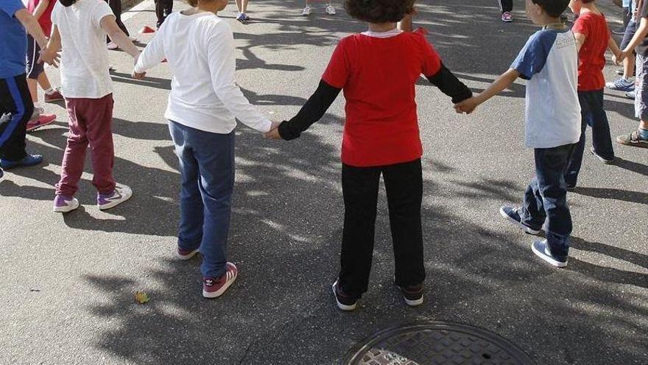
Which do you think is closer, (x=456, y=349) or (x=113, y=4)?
(x=456, y=349)

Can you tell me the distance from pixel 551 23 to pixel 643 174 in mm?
2216

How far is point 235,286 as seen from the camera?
355 cm

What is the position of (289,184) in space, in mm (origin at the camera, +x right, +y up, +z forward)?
(-266, -17, 4766)

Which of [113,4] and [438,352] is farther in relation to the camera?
[113,4]

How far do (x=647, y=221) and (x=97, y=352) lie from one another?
3596mm

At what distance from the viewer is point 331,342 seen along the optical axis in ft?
10.2

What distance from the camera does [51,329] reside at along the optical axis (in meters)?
3.22

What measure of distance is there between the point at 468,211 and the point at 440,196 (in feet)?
0.94

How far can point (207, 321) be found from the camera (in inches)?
128

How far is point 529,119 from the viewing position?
3568 millimetres

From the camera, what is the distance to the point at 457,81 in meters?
3.11

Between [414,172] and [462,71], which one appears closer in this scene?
[414,172]

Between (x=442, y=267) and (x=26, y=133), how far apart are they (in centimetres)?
418

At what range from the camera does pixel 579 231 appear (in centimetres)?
411

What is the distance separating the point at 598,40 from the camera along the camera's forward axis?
4.21 m

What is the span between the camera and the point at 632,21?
242 inches

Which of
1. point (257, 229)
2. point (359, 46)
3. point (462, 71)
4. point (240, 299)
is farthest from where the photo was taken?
point (462, 71)

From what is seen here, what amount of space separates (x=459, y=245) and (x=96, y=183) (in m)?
2.57

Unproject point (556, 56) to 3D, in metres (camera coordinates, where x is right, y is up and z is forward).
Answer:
(1.27, 0.69, 3.36)

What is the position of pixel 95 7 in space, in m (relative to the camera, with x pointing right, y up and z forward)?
(-1.49, 1.14, 4.00)

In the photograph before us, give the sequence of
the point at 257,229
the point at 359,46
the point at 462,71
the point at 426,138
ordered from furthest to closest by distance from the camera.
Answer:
the point at 462,71
the point at 426,138
the point at 257,229
the point at 359,46

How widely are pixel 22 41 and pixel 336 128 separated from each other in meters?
2.76
